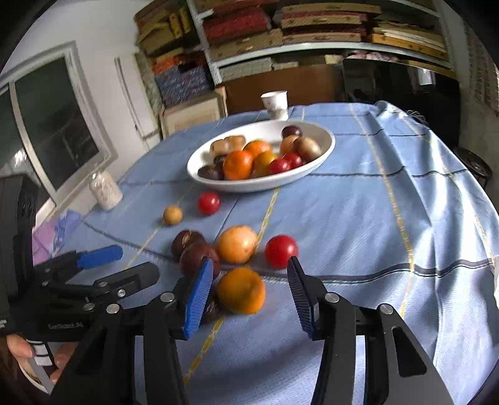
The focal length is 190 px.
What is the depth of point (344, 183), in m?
0.240
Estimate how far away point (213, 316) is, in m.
0.138
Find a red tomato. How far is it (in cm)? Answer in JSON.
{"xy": [281, 246], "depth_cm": 16.2}
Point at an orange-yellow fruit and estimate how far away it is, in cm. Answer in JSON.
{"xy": [241, 288], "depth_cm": 13.5}
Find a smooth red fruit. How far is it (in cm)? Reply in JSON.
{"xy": [279, 165], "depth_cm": 23.1}
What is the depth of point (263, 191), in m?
0.267
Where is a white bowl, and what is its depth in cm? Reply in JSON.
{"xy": [267, 131], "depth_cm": 40.2}
